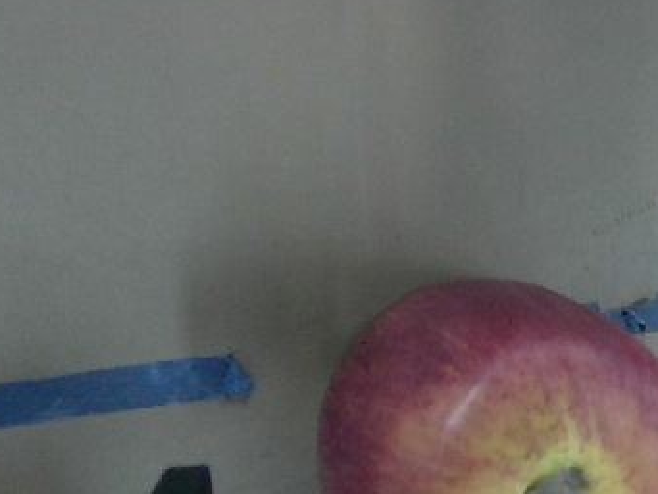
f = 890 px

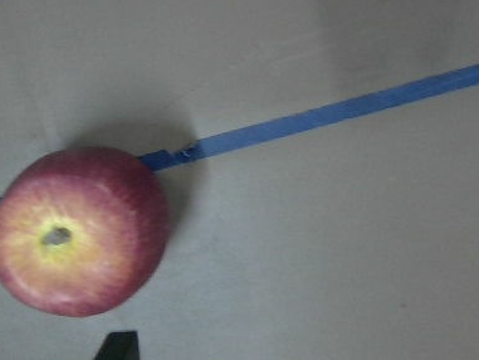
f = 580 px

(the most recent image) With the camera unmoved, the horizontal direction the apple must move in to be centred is right.
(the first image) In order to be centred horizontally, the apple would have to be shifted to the left.
